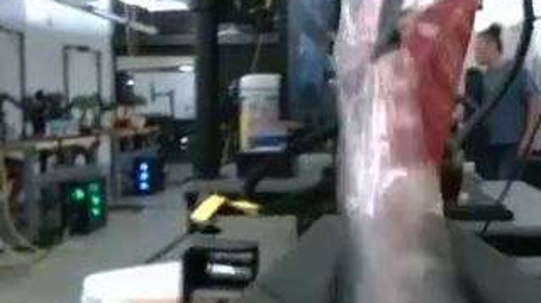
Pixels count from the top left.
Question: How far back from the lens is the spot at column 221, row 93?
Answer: 109.8 cm.

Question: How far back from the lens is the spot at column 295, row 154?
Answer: 107.3 cm.

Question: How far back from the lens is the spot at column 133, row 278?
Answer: 164.4 cm.

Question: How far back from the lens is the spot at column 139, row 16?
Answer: 558.8 cm.

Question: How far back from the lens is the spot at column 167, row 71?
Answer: 560.3 cm.

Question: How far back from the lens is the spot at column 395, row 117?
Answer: 9.4 cm.

